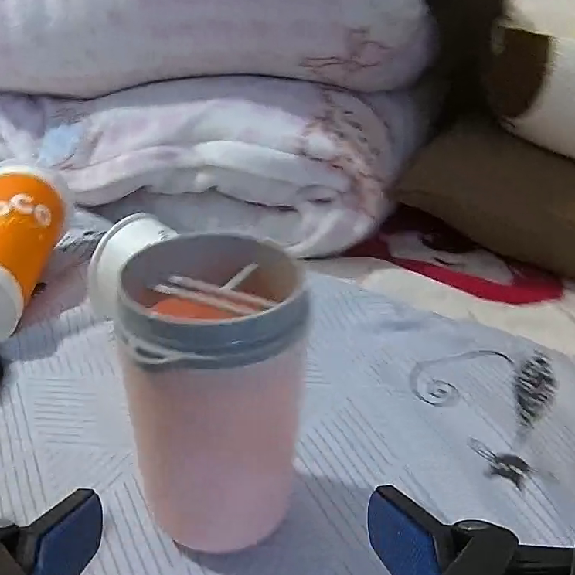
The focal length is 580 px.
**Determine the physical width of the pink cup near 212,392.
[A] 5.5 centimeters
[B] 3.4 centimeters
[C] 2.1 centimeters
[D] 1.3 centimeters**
[A]

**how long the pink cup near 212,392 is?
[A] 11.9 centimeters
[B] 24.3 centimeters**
[A]

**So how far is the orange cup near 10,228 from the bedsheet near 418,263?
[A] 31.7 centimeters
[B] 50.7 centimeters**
[A]

